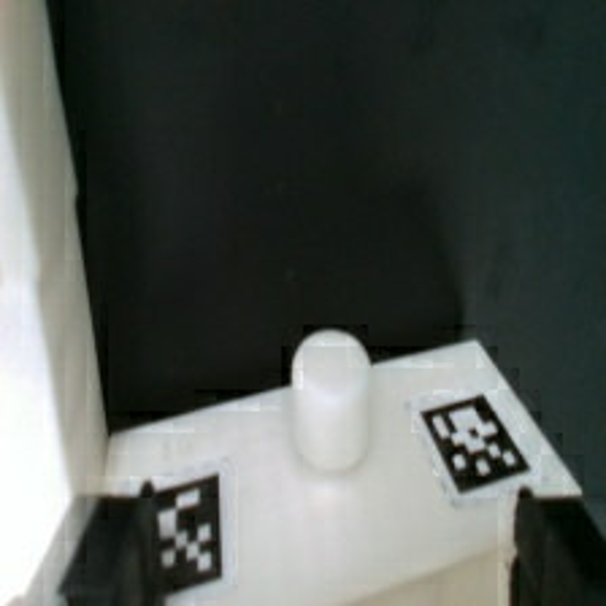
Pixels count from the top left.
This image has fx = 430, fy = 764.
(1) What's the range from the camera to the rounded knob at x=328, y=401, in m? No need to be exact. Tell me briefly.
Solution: The depth of the rounded knob at x=328, y=401 is 0.09 m.
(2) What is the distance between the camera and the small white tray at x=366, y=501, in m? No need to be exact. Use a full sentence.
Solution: The distance from the camera to the small white tray at x=366, y=501 is 0.09 m.
